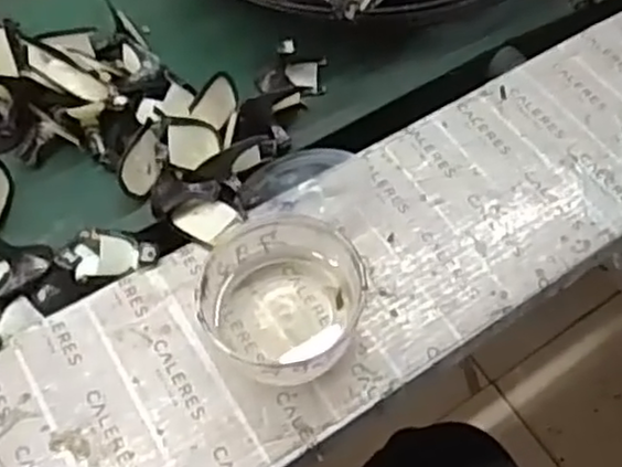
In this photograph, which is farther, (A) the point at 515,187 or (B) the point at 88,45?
(B) the point at 88,45

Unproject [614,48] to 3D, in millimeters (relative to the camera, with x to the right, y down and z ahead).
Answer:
(312, -191, 738)

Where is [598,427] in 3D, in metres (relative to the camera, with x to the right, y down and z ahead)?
(0.549, 0.371, 1.394)

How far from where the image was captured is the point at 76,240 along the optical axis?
66.3 cm

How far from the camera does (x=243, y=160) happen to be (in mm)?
668

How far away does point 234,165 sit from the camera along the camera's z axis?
666 mm

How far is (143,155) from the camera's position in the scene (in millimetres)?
689

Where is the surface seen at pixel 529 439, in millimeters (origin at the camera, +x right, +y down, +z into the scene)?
(418, 392, 1407)

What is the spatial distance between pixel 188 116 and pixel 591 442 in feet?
3.509

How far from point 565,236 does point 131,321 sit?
1.183 feet

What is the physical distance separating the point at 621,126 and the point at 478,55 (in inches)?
6.68

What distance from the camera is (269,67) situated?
756mm

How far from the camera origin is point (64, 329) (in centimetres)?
60.9

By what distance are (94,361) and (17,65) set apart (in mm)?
311

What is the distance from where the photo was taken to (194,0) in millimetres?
804

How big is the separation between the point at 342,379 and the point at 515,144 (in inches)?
10.75

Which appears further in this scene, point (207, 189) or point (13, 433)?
point (207, 189)

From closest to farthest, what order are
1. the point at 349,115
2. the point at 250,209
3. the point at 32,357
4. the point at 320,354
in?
1. the point at 320,354
2. the point at 32,357
3. the point at 250,209
4. the point at 349,115

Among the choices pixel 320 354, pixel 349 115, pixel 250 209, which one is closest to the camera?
pixel 320 354

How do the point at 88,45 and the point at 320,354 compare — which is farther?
the point at 88,45

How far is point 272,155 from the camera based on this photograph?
0.692 metres

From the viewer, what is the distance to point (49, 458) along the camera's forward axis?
21.99 inches

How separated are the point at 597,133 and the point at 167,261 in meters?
0.406
